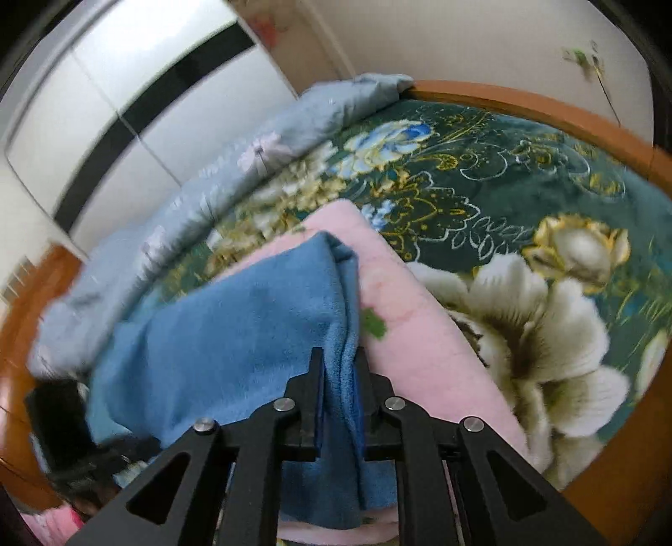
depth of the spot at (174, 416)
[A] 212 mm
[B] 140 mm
B

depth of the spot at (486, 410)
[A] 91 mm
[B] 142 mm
A

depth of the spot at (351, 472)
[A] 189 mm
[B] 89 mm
B

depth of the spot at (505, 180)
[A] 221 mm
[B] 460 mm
A

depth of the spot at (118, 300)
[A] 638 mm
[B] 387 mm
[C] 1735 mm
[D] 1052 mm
A

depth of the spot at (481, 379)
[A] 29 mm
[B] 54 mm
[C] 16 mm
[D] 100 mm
D

